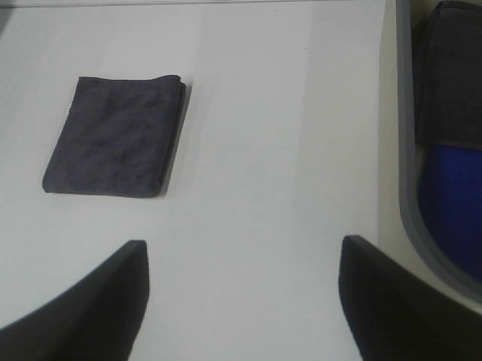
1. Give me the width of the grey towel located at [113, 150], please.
About 0.146 m.
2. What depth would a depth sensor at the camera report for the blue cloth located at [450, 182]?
About 0.377 m.
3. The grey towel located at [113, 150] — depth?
About 0.454 m.
